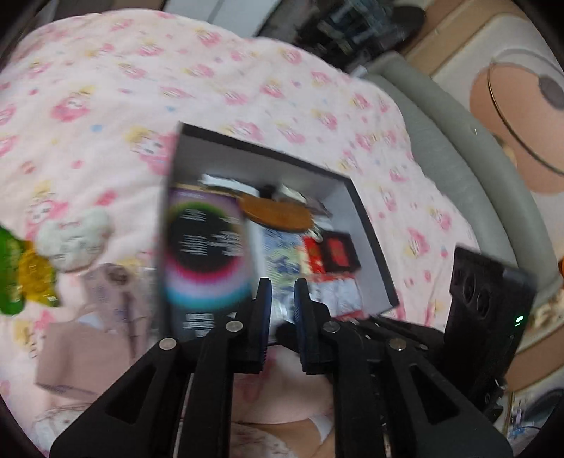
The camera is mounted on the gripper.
How far is it from the wooden comb located at (278, 215) over to the spot at pixel (160, 271) in m? Approx. 0.181 metres
How far away does the wooden comb located at (278, 215) sit from the point where this was shot in m? Approx. 0.313 metres
How far apart, point to point, are the spot at pixel (118, 202) and the black-rimmed box located at (366, 218) in m? Approx. 0.373 metres
Quick one: depth of the black-rimmed box located at (366, 218) in m? Approx. 0.340 metres
What's the z-distance of the spot at pixel (262, 392) from the camera in m? Approx. 0.207 metres
The spot at pixel (421, 216) or the spot at pixel (118, 202): which one is farther away from the camera? The spot at pixel (421, 216)
